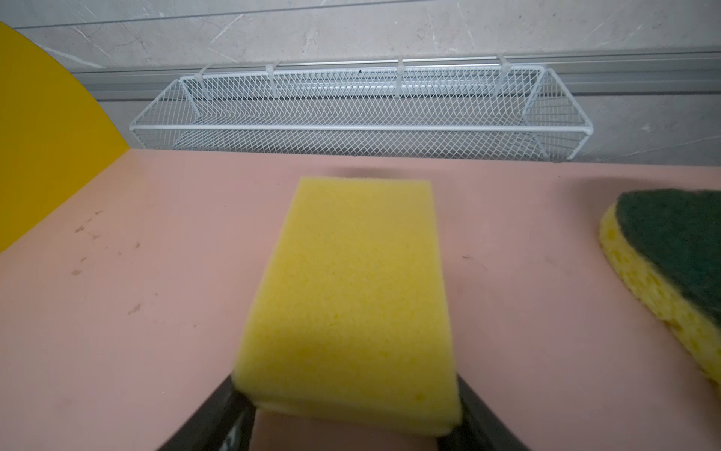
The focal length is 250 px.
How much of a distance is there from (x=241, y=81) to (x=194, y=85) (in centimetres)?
6.0

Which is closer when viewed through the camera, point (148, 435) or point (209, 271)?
point (148, 435)

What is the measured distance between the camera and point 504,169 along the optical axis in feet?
0.58

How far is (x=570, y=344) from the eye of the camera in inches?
4.07

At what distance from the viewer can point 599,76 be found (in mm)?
259

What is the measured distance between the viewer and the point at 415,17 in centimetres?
25.3

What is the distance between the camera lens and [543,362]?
100mm

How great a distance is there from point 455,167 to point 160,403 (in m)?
0.20

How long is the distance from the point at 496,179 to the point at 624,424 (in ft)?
0.41

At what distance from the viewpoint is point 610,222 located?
0.13 meters

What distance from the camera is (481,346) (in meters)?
0.10

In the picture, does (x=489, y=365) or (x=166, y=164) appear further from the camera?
(x=166, y=164)

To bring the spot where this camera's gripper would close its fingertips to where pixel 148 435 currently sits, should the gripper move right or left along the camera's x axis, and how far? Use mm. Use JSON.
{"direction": "left", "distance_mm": 73}

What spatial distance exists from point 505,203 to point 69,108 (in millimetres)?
302

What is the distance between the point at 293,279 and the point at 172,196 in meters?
0.14

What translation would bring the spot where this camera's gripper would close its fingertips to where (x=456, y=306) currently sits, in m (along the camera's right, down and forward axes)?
(0.050, -0.016, 0.021)

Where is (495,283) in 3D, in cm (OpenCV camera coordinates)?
(7.2, 2.6, 12.3)

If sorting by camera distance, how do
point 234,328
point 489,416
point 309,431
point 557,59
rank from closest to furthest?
point 489,416 → point 309,431 → point 234,328 → point 557,59

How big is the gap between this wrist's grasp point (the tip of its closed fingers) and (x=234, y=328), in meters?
0.06

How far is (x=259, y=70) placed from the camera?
0.942 feet

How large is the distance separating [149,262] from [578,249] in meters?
0.23

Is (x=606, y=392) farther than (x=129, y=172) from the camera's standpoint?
No

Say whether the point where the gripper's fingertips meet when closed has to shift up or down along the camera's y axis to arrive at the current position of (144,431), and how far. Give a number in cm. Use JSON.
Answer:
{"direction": "down", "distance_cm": 2.0}

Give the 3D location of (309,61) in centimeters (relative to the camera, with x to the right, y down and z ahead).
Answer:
(-4.2, -17.2, 28.3)

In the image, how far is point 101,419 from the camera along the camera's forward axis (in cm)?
9.5

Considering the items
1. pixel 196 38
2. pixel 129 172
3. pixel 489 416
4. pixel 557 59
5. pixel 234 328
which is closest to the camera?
pixel 489 416

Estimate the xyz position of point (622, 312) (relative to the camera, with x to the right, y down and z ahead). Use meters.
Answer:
(0.121, 0.036, 0.111)
